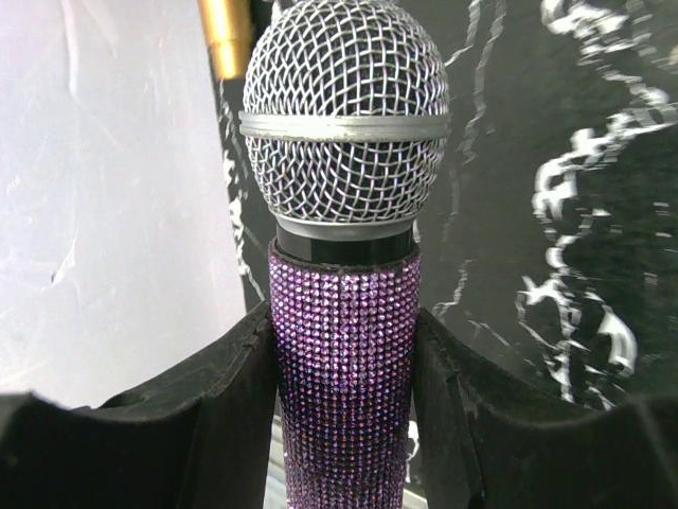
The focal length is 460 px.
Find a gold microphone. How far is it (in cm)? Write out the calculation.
Pixel: (228, 32)
Opposite edges: (205, 41), (253, 34)
Size in pixels = sqrt((253 - 205)^2 + (41 - 34)^2) = 49 px
Actual size ≈ 3.0 cm
Depth = focal length * actual size / size in pixels = 460 * 3.0 / 49 = 28.2 cm
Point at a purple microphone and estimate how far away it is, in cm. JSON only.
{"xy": [343, 126], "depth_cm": 9.1}
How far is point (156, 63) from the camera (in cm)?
33.6
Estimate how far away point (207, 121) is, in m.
0.357
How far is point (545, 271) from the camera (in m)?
0.217
